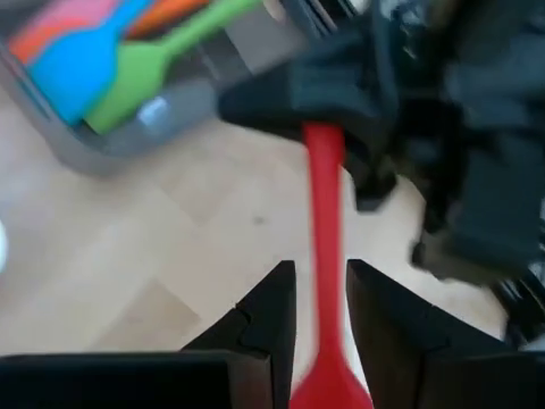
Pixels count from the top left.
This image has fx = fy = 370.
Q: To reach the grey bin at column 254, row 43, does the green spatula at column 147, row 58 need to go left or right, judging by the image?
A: Right.
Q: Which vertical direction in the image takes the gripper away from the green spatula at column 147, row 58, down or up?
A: Down.
